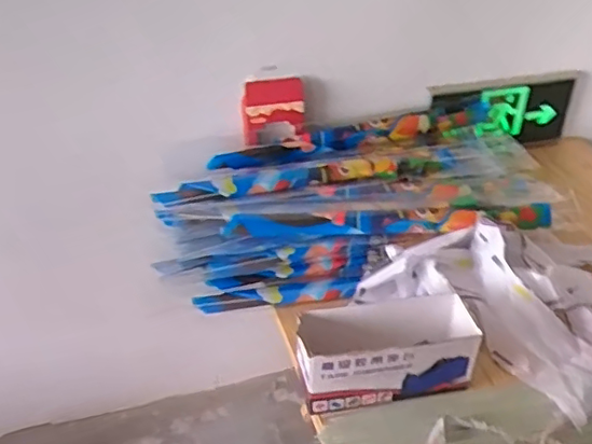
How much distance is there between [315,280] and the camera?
95.7 cm

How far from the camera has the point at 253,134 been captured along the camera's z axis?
3.496 ft

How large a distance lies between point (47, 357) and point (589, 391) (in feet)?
2.764

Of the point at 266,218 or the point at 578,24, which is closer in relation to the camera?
the point at 266,218

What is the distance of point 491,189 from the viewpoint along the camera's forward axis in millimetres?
1034

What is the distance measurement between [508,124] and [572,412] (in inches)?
24.76

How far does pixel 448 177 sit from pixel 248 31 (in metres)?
0.399

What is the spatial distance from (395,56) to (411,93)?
0.374 ft

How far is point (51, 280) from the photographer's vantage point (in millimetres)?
936

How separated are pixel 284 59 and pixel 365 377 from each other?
0.529 meters

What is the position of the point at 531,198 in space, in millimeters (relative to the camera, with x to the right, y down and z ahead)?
(384, -38, 1021)

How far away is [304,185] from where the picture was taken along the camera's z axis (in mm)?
1001

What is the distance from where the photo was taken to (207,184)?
970 millimetres

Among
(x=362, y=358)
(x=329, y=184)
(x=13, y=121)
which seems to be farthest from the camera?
(x=329, y=184)

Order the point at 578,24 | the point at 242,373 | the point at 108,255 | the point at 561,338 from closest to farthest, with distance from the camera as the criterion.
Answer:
the point at 561,338, the point at 108,255, the point at 578,24, the point at 242,373

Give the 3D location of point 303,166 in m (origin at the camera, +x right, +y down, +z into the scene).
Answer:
(0.013, -0.091, 1.034)

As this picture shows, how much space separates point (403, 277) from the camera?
2.873ft

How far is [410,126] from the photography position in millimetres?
1126

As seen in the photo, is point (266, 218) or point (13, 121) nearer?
point (13, 121)

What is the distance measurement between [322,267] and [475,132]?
1.471 feet

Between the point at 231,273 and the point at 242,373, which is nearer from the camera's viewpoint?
the point at 231,273

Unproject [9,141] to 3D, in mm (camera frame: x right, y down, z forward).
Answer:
(-309, -87, 691)

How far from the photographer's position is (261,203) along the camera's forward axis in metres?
0.976
